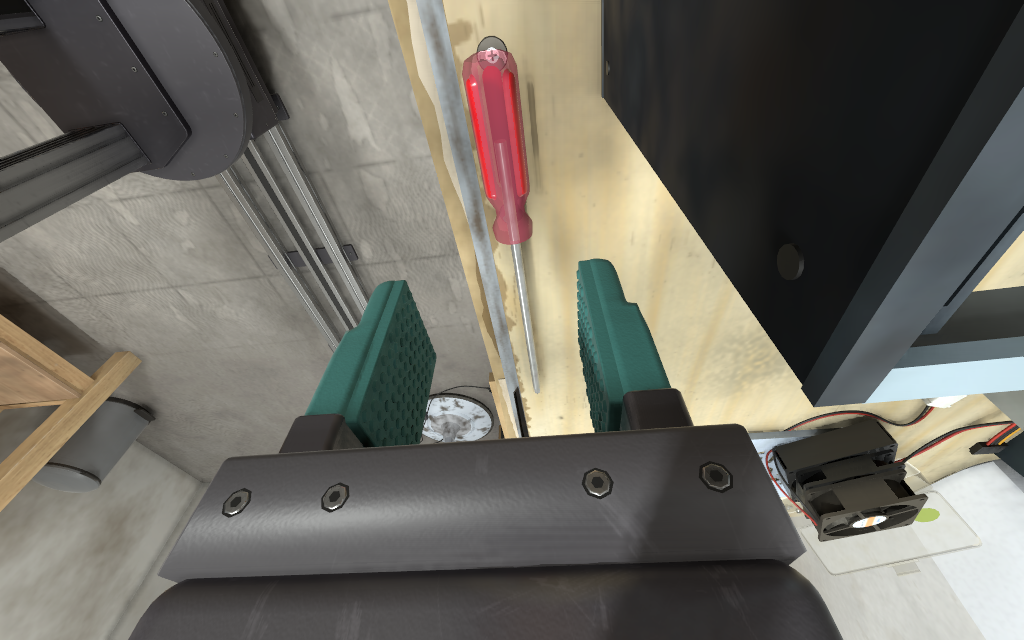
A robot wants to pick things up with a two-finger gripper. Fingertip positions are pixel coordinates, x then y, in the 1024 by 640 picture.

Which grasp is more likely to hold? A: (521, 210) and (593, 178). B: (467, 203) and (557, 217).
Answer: B

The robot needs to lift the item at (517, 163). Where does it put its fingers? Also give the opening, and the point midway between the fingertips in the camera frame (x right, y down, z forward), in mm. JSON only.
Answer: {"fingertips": [[473, 195], [546, 182]], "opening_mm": 41, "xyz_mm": [-1, -71, 205]}

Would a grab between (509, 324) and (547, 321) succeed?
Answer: Yes

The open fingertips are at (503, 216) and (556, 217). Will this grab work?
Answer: No

